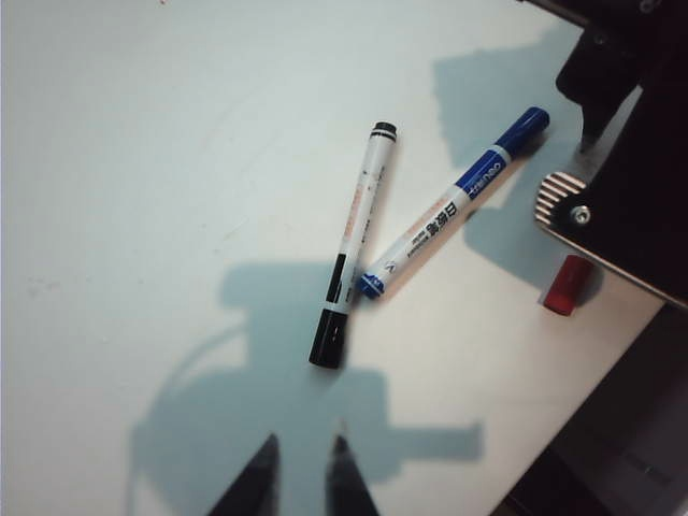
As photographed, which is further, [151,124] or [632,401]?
[632,401]

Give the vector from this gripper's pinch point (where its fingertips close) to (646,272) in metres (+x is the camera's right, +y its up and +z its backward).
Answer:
(0.108, 0.033, -0.070)

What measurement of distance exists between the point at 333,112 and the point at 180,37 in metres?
0.113

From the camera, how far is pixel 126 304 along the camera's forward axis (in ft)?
0.973

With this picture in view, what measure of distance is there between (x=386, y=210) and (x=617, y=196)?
0.148 meters

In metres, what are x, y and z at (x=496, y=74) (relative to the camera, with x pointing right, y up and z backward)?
(0.086, 0.112, -0.296)

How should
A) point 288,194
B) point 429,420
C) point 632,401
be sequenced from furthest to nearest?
point 632,401, point 288,194, point 429,420

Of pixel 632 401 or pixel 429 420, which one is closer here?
pixel 429 420

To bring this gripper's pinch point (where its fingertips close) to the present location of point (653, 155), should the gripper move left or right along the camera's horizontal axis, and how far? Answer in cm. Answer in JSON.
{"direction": "right", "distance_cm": 10.2}

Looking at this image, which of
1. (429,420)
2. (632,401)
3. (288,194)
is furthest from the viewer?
(632,401)

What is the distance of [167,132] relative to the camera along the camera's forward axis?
0.308 metres

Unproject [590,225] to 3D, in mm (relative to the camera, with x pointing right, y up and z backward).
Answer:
(81, 12, -167)

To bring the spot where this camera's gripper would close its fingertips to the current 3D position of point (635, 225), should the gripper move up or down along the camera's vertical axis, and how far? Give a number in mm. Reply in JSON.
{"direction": "up", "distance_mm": 49}

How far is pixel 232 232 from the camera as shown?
0.297m

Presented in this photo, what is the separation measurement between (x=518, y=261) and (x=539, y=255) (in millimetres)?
12

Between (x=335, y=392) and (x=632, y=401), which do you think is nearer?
(x=335, y=392)

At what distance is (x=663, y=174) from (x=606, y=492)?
1.752 feet

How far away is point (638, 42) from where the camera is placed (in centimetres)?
18.2

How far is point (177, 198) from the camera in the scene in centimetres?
30.2

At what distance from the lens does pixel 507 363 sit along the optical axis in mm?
275

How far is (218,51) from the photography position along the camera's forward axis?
31.2 cm

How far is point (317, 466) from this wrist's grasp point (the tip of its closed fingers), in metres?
0.198

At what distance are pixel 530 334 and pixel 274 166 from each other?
0.181 m

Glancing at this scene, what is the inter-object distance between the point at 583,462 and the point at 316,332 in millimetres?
545

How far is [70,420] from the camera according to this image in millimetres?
291

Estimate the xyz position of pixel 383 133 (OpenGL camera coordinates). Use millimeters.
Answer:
(17, 73, -284)

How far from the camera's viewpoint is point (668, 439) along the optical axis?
1.675ft
